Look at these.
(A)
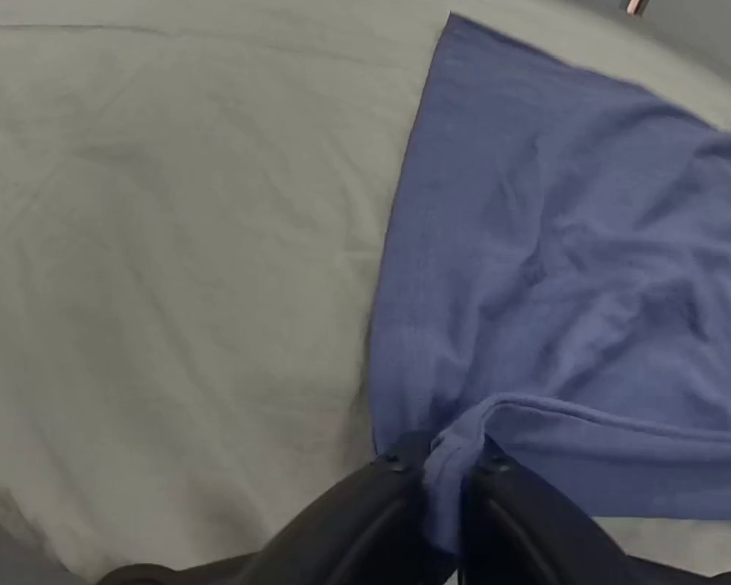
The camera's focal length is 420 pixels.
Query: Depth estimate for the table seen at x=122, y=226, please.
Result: 192 mm.
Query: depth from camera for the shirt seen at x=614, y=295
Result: 176 mm.
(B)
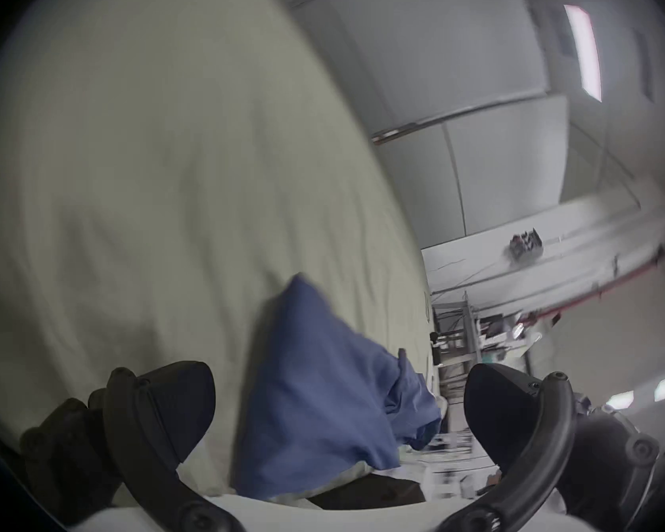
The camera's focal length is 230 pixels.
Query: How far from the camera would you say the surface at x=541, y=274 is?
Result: 1888 mm.
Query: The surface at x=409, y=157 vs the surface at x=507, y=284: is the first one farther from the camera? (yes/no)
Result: No.
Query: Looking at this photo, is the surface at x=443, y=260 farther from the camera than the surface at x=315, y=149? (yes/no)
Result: Yes.
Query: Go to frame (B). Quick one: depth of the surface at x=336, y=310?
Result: 245 mm.
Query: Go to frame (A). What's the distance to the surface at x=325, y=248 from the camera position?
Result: 200 mm.
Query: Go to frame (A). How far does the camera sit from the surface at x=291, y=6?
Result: 352 mm.
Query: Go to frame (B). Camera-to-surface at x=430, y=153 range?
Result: 1312 mm.
